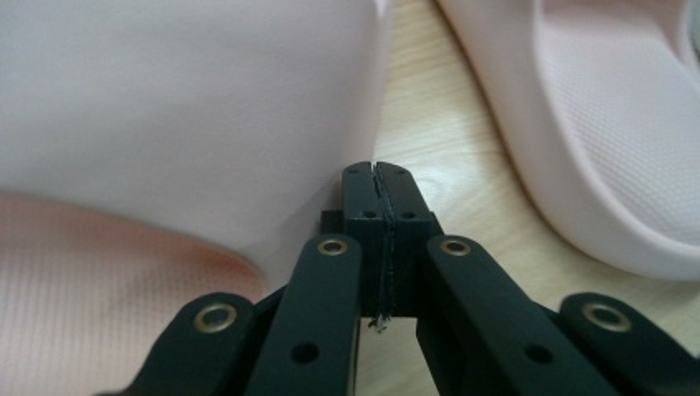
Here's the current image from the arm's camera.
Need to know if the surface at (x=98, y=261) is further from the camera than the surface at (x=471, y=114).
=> No.
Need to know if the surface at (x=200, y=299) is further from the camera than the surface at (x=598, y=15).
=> No.
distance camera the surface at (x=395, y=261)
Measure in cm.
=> 8.3 cm.
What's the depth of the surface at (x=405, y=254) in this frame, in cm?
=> 8.3 cm.
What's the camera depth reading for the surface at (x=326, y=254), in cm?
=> 7.4 cm.
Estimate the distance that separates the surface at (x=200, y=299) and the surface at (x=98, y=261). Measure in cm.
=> 8.0 cm.
